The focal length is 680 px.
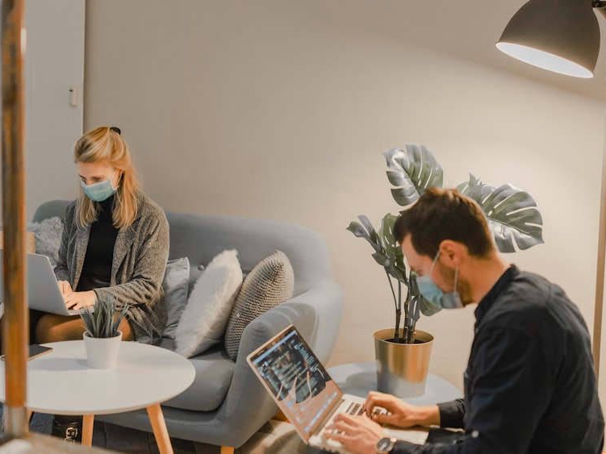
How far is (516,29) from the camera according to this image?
1.89m

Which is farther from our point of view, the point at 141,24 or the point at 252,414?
the point at 141,24

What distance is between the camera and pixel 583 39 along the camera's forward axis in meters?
1.87

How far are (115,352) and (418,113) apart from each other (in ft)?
5.12

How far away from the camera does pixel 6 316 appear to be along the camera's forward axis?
1.86 feet

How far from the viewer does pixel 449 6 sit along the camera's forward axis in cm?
272

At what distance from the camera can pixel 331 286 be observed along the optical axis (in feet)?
9.13

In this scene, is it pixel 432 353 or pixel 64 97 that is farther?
pixel 64 97

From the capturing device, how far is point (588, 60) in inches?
74.3

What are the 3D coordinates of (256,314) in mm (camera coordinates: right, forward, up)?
(-169, 2449, -315)

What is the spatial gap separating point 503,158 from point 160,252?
4.63 feet

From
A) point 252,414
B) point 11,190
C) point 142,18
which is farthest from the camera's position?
point 142,18

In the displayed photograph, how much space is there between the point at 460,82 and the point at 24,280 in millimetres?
2430

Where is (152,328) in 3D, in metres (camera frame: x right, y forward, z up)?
(-0.58, 2.62, -0.39)

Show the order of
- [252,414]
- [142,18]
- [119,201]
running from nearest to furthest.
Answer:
[252,414] < [119,201] < [142,18]

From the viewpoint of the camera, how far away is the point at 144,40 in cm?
328

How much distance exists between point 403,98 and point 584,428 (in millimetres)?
1854

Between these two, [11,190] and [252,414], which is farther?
[252,414]

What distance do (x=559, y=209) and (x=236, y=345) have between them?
134 cm

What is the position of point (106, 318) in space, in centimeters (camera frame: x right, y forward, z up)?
(-56, 194, -26)

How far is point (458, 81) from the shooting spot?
2.74m

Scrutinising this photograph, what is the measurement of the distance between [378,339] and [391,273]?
0.73 feet

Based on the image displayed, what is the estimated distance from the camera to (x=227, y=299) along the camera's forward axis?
8.21 feet
